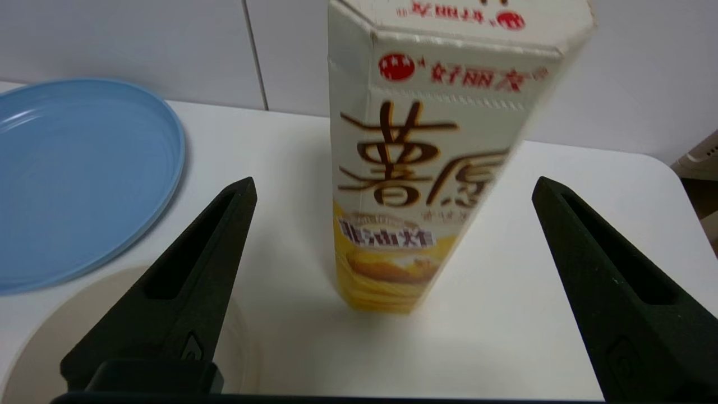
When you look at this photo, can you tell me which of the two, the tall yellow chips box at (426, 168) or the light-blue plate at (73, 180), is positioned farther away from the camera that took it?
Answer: The light-blue plate.
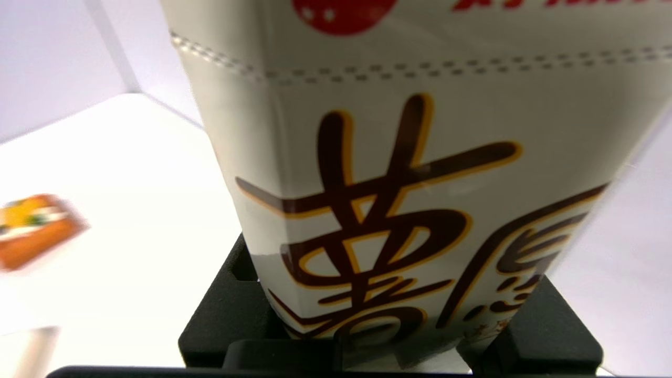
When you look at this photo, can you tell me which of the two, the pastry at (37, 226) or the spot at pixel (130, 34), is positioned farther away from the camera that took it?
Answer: The spot at pixel (130, 34).
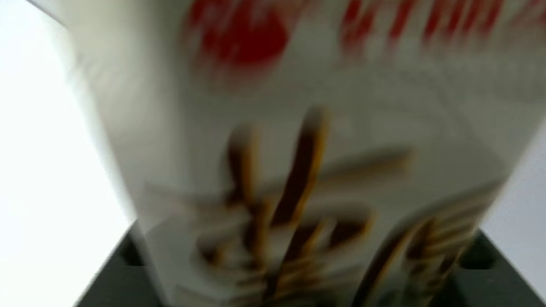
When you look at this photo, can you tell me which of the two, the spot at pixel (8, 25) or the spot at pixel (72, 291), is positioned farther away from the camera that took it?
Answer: The spot at pixel (8, 25).
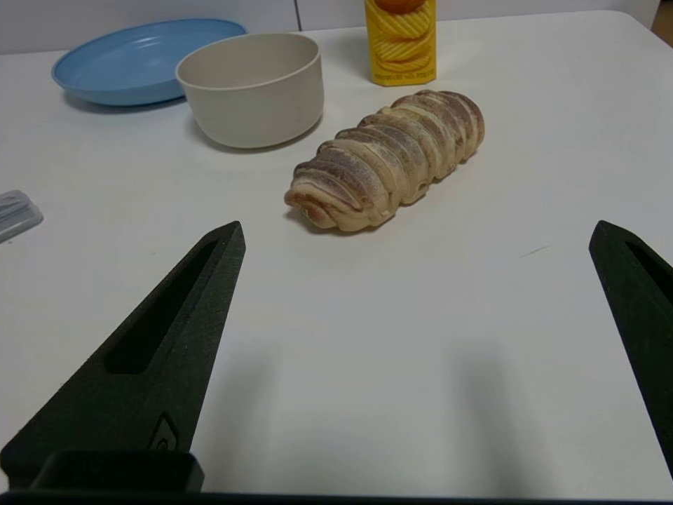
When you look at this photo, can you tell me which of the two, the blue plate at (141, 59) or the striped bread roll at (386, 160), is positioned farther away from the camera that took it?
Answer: The blue plate.
